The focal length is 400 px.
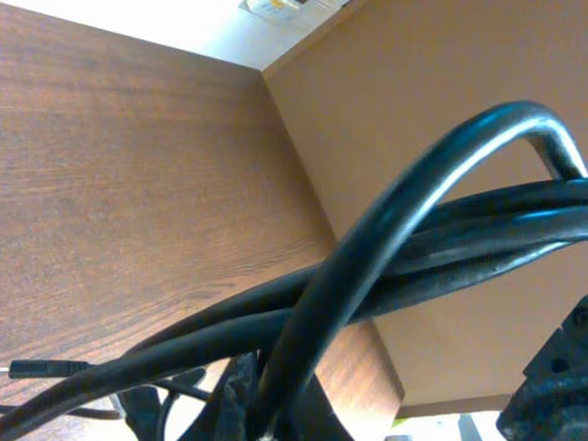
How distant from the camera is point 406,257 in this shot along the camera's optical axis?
0.074m

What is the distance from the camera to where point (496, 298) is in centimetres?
78.2

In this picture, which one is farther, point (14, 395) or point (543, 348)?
point (14, 395)

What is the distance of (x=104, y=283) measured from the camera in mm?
426

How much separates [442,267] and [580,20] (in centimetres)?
79.3

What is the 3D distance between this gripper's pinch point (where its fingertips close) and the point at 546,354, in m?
0.149

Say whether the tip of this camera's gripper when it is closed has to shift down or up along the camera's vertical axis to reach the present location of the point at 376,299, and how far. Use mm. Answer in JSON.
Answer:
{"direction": "up", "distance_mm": 19}

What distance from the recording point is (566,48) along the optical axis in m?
0.668

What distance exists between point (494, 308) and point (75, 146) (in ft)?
2.532

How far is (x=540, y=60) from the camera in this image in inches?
27.03

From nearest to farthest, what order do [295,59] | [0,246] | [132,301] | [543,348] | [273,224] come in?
[543,348], [0,246], [132,301], [273,224], [295,59]

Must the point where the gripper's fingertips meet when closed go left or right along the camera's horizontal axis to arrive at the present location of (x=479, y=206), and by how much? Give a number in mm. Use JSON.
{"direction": "right", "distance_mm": 42}

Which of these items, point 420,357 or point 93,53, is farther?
point 420,357

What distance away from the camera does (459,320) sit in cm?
81.8

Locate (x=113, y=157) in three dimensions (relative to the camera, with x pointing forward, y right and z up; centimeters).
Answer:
(50.0, -23.2, 8.1)

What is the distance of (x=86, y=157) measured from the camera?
1.538 ft

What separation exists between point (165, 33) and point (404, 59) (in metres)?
0.452

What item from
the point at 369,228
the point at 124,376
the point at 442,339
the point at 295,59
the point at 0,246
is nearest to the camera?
the point at 369,228

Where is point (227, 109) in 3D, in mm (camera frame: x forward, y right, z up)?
(753, -128, 211)

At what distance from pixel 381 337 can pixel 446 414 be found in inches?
7.68

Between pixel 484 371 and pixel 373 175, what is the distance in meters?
0.456

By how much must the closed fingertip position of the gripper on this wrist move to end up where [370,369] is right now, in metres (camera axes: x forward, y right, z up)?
(0.708, 0.158, -0.265)

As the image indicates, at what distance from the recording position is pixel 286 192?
80.2cm

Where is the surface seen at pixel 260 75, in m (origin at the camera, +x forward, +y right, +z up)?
(0.916, -0.079, 0.335)

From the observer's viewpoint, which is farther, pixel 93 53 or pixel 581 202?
pixel 93 53

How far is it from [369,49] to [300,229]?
395 mm

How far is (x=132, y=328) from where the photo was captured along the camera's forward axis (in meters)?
0.432
